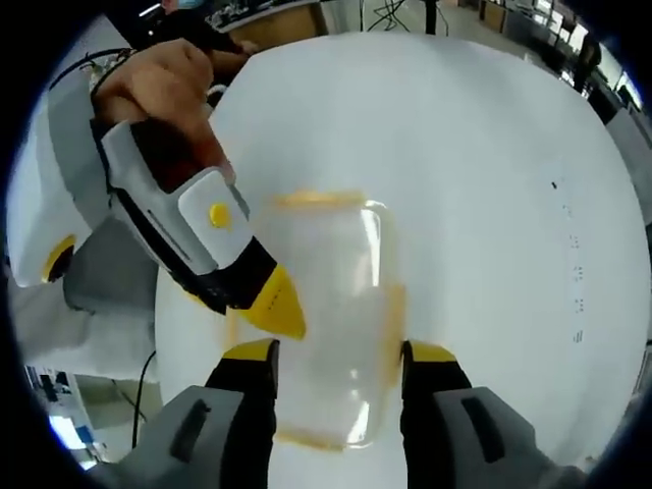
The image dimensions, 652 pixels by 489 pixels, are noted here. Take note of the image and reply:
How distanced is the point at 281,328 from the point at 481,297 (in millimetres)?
184

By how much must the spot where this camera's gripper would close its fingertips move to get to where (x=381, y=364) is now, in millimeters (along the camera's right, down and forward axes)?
(32, 51, 47)

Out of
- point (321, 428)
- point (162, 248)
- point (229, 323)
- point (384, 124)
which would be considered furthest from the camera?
point (384, 124)

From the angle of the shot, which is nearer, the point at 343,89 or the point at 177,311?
the point at 177,311

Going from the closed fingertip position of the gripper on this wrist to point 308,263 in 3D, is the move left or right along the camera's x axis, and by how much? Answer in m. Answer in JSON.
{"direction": "left", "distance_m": 0.037}

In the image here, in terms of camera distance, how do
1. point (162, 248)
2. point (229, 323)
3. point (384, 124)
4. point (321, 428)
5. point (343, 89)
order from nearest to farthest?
point (162, 248) < point (321, 428) < point (229, 323) < point (384, 124) < point (343, 89)

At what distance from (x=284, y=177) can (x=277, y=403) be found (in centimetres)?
25.9

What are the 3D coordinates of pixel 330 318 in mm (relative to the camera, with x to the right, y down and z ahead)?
(-3, 65, 195)

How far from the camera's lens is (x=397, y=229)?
0.204m

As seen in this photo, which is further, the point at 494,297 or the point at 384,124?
the point at 384,124

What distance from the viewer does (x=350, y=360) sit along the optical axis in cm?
18.1

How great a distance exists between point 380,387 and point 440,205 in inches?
7.48

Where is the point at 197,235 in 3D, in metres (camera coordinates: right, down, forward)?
(-0.039, -0.004, 0.053)

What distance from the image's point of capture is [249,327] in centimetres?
20.7

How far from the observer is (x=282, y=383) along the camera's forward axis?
186 millimetres

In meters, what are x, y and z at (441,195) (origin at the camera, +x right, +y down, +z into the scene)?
(0.114, -0.056, 0.203)

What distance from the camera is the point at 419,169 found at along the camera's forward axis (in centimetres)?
21.5

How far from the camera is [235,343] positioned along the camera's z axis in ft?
0.674

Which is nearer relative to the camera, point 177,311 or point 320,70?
point 177,311

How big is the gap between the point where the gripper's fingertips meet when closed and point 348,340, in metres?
0.066

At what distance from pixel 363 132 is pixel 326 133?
4.8 centimetres

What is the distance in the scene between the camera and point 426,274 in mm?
188

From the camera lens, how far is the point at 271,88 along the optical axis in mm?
317

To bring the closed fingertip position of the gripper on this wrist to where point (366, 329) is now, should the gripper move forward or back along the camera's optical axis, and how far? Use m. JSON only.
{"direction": "forward", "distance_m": 0.058}

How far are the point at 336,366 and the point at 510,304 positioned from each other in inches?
7.37

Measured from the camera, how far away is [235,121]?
12.05 inches

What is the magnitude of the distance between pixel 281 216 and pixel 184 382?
270mm
